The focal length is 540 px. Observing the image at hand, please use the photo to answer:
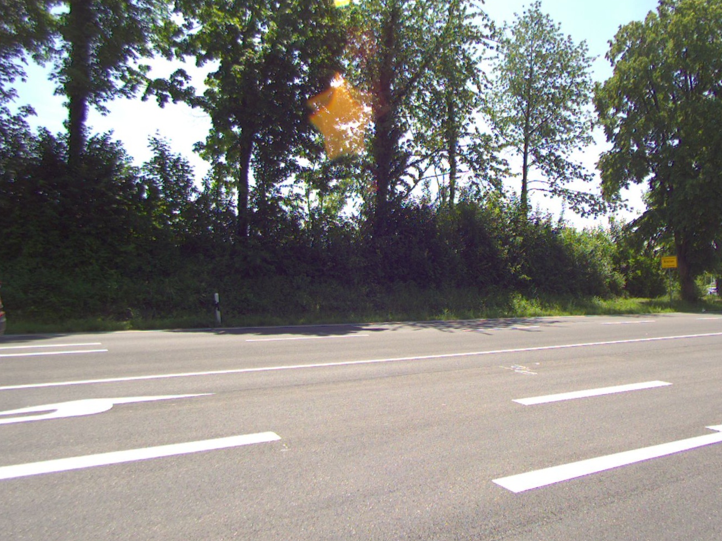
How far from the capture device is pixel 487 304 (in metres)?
24.7

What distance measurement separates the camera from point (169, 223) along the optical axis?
21.0 meters

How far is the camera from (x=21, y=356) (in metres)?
8.30

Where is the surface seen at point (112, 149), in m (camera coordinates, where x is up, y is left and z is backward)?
(3.97, 8.46, -18.69)

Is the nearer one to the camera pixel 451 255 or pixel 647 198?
pixel 451 255

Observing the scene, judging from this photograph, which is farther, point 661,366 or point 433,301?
point 433,301

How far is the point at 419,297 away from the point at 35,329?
16.3m

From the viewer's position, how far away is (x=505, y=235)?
95.4 feet

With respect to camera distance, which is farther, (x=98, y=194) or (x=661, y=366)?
(x=98, y=194)

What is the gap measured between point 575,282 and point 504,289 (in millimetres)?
6543

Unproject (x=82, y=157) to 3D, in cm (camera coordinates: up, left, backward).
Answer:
(371, 949, -1876)

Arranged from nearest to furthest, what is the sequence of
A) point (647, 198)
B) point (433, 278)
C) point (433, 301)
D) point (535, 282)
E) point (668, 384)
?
point (668, 384), point (433, 301), point (433, 278), point (535, 282), point (647, 198)

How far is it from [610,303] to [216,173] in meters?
18.8

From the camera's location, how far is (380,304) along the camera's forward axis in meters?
21.8

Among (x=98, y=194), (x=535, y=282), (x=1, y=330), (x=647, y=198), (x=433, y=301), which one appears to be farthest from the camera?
(x=647, y=198)

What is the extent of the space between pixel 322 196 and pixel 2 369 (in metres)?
19.3

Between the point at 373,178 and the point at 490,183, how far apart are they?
18.5 feet

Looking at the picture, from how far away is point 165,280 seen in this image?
1798 centimetres

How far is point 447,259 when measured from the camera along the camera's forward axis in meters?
25.7

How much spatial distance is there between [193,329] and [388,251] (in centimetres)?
1214

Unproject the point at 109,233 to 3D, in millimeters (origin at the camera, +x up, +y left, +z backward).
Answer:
(1168, 8302, -18165)

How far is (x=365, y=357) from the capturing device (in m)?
9.11

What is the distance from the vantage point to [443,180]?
26.7 metres
